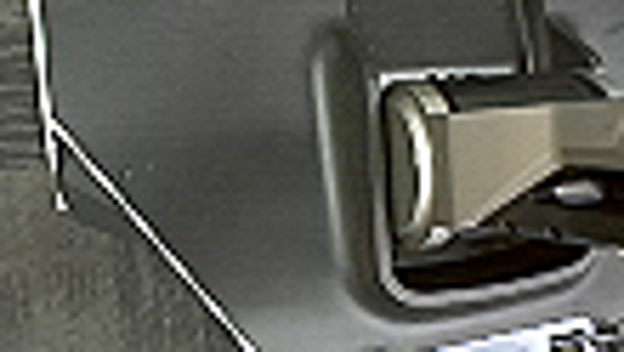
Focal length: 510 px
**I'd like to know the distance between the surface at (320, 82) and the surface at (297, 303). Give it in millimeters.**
~174 millimeters

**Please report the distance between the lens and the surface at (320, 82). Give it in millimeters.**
Depth: 404 millimeters.

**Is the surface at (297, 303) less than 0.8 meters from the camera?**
yes

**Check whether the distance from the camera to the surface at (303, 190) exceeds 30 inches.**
no

